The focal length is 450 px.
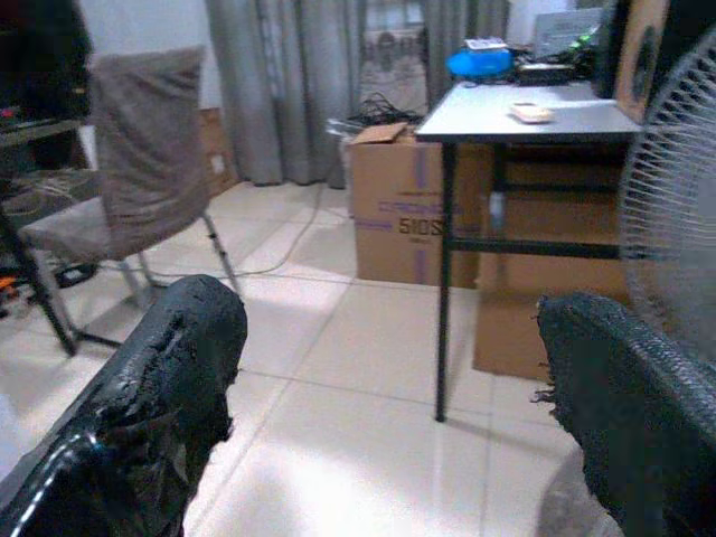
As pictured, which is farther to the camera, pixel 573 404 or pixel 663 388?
pixel 573 404

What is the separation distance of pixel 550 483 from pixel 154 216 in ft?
3.655

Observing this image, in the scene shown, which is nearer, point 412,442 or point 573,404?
point 573,404

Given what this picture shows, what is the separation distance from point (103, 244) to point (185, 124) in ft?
1.248

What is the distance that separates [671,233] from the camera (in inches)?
17.24

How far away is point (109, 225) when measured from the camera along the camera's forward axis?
1.155 m

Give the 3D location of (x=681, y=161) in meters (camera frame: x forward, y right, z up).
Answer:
(0.415, 0.296, 0.094)

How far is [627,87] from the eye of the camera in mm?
779

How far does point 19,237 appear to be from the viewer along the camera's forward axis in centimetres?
127.3

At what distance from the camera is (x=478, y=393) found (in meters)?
1.128

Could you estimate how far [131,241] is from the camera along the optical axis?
1205 mm

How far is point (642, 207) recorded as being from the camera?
471 millimetres

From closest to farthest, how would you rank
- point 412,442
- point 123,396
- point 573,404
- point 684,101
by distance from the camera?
point 123,396
point 573,404
point 684,101
point 412,442

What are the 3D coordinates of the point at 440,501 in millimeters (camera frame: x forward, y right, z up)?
(900, 163, -470)

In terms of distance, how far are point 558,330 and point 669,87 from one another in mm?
451

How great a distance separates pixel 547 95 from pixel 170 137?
0.913 m

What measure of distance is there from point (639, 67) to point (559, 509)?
2.179ft

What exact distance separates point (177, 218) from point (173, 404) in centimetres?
133.6

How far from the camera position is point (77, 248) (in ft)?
4.031

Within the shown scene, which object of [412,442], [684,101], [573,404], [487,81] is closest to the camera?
[573,404]

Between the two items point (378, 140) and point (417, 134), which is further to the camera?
point (378, 140)

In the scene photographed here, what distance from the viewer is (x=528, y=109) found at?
80.1 cm

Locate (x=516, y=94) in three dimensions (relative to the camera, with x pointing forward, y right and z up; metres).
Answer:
(1.030, 0.359, 0.384)
